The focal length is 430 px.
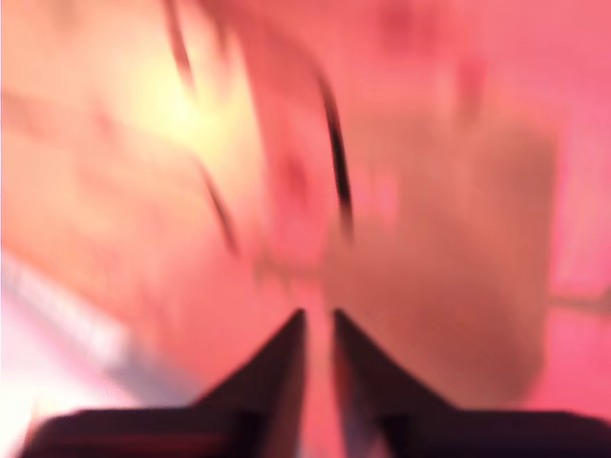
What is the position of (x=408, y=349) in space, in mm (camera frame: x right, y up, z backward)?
(53, -66, -241)

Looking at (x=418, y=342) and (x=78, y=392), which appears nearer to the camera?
(x=418, y=342)

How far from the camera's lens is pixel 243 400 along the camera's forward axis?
0.264 ft

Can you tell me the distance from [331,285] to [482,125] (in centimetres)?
12.0

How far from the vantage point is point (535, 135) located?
20.8cm

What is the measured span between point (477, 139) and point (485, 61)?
0.124ft

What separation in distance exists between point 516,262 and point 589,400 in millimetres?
73

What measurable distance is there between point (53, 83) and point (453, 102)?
0.985 feet

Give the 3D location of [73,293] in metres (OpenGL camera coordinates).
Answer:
(-0.189, -0.049, -0.345)

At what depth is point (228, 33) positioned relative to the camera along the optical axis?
0.886 ft

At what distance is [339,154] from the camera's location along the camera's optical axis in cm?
24.9

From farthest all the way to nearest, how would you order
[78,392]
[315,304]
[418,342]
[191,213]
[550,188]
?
[78,392], [191,213], [315,304], [418,342], [550,188]

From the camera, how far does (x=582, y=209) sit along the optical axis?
203 millimetres

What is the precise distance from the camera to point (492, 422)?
0.180ft

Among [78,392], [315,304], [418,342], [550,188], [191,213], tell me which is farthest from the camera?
[78,392]

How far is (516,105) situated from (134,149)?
247 mm

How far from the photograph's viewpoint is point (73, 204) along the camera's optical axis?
1.111 ft

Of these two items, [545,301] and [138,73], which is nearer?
[545,301]

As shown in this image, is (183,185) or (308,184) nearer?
(308,184)

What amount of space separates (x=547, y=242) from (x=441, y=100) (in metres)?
0.088

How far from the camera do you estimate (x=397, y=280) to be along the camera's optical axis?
0.241 m

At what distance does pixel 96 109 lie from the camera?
321mm

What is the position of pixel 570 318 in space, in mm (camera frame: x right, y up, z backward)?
(124, -42, -209)
